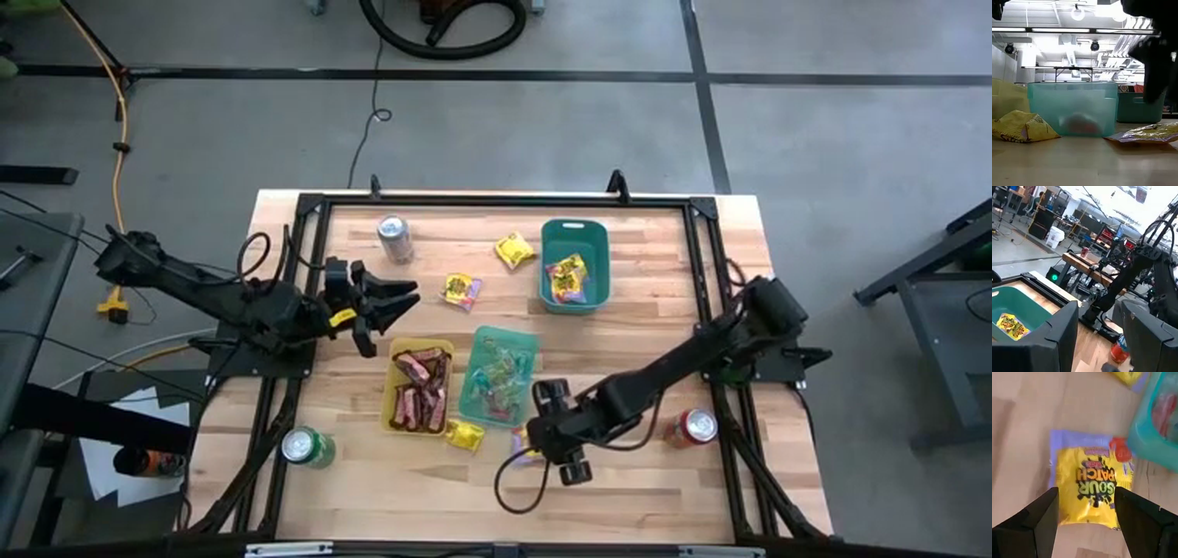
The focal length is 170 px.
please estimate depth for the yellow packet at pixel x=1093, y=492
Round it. about 5 inches
